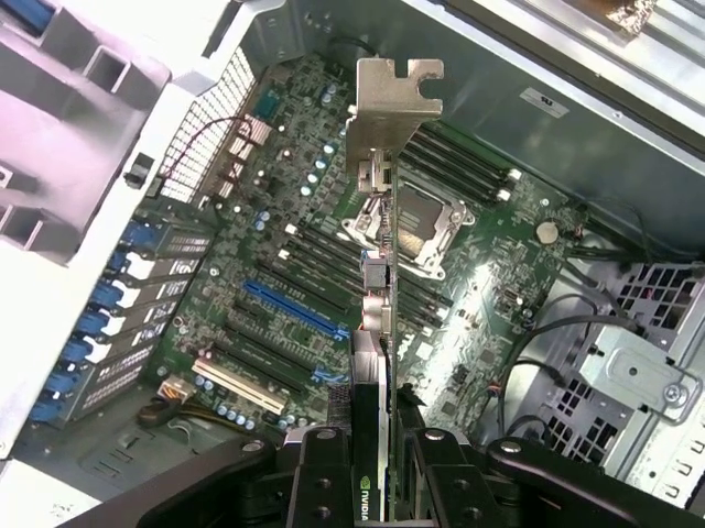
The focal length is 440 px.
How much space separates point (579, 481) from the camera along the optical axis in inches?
3.46

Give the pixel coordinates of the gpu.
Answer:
[376, 318]

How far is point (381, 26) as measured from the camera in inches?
10.96

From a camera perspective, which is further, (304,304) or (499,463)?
(304,304)

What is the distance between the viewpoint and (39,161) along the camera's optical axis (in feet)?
1.269

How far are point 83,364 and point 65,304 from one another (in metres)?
0.061

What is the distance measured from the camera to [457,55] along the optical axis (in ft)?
0.860

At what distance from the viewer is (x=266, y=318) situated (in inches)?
15.05

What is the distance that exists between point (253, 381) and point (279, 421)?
0.042 metres

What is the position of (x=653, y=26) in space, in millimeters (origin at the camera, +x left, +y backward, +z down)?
(-288, -409, -231)

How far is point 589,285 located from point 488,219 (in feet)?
0.388

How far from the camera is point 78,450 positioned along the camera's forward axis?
0.872ft

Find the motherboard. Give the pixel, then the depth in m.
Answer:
[275,220], 0.379 m

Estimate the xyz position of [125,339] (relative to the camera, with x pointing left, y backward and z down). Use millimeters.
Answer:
(159, -302, 49)

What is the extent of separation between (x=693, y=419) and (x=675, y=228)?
0.475 ft

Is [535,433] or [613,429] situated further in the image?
[535,433]

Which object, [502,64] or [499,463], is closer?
[499,463]

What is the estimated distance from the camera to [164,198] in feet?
0.962

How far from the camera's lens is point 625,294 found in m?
0.390
